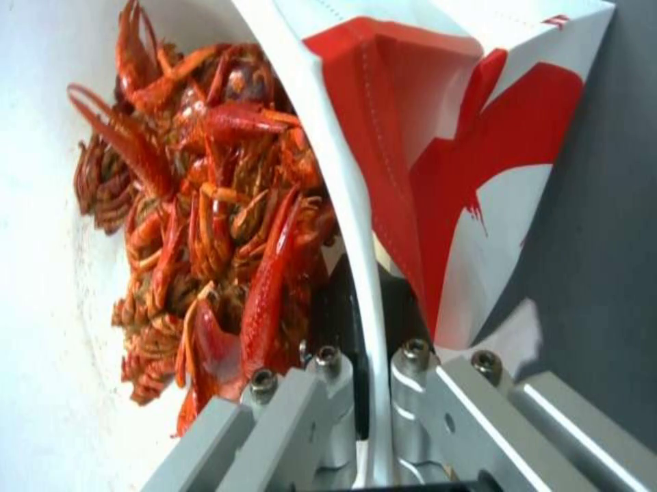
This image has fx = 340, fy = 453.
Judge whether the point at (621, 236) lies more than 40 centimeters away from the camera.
no

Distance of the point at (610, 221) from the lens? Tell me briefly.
Estimated at 26.2 centimeters.

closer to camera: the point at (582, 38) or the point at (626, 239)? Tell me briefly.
It looks like the point at (582, 38) is nearer.

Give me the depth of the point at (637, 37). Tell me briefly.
Maybe 24.2 centimeters.

